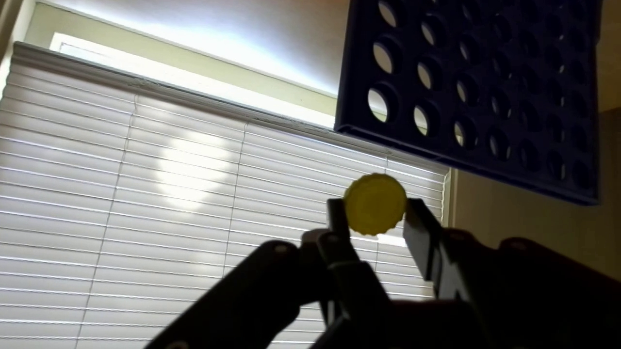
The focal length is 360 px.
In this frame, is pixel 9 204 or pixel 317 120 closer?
pixel 9 204

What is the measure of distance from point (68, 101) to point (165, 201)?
8.45 inches

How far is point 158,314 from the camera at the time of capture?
579 mm

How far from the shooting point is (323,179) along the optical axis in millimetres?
736

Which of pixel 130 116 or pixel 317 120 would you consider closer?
pixel 130 116

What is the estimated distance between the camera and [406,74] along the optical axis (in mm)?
221

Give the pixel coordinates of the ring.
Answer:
(375, 204)

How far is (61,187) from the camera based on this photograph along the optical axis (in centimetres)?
54.3

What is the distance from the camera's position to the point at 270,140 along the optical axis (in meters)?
0.696

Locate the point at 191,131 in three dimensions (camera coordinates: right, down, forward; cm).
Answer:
(-21.7, -8.2, 63.6)

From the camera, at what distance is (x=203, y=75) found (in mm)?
692

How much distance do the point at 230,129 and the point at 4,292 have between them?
0.408 metres

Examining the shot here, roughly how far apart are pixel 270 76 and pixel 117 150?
0.319 metres

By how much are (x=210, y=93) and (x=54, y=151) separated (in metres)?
0.274

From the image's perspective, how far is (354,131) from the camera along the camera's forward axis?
210 millimetres

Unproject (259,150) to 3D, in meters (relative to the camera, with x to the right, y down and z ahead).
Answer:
(-0.102, -0.050, 0.685)

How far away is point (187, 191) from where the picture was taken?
0.620 metres

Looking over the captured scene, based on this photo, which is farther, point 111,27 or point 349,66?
point 111,27
